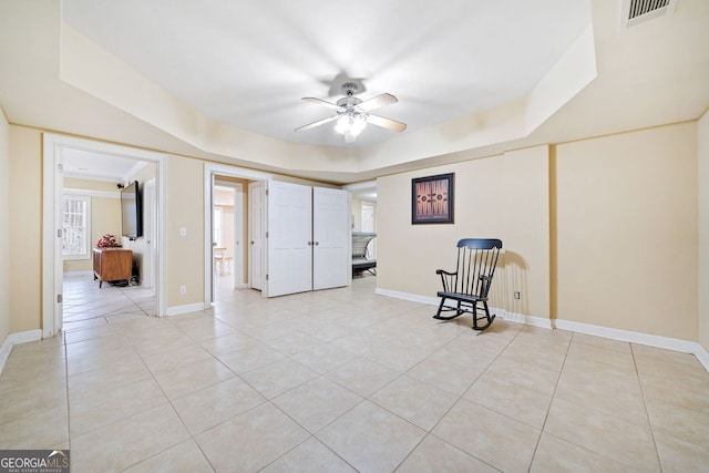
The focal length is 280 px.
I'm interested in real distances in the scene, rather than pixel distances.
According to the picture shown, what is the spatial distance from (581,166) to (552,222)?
704 millimetres

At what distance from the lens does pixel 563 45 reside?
221cm

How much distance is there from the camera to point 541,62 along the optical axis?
2.44 meters

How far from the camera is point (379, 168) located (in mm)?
4789

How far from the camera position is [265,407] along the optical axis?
1813 mm

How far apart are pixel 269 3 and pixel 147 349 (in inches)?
125

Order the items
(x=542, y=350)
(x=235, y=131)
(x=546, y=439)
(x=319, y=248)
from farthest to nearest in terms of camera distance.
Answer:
(x=319, y=248), (x=235, y=131), (x=542, y=350), (x=546, y=439)

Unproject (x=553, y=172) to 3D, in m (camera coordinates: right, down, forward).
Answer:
(2.49, -0.80, 3.45)

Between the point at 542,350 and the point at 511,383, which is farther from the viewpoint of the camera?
the point at 542,350

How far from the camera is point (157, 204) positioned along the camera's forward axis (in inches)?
150

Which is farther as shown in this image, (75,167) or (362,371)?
(75,167)

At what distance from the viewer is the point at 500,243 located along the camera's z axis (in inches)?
138

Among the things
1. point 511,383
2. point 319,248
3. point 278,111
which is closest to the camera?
point 511,383

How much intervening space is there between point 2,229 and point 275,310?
9.38 feet

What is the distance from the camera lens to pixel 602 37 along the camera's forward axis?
5.53 ft

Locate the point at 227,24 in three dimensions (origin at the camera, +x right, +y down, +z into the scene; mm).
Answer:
(-922, -1538, 2006)

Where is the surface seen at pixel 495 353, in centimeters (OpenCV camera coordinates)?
(135, 113, 265)

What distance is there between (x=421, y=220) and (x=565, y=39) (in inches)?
113

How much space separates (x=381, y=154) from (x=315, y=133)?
1159 mm

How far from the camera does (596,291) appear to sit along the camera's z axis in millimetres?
3180

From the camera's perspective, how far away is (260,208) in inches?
208

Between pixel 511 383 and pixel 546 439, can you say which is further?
pixel 511 383

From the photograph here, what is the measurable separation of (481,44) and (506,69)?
53cm
